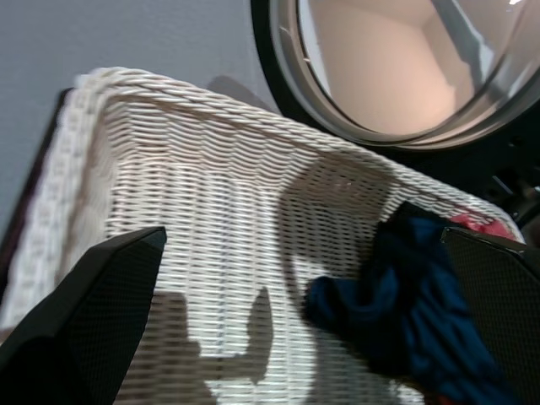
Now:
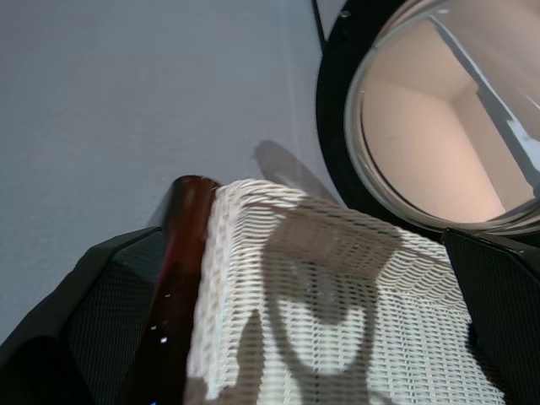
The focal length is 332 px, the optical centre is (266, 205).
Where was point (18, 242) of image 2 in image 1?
out of view
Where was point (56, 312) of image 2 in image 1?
on the gripper
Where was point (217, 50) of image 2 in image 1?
out of view
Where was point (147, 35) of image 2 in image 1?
out of view
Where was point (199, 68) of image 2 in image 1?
out of view
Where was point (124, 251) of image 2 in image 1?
on the gripper
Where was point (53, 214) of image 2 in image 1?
out of view
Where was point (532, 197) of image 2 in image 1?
[477, 102]
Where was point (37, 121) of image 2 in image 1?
out of view
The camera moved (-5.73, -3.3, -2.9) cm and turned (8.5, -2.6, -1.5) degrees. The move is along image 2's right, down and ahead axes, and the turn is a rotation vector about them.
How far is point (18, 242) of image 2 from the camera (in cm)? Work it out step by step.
In image 1: out of view, so can't triangulate
Estimated depth ≈ 50.8 cm
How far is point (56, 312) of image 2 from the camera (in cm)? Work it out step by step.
In image 1: it moves with the camera, so can't triangulate
Estimated depth ≈ 6.3 cm
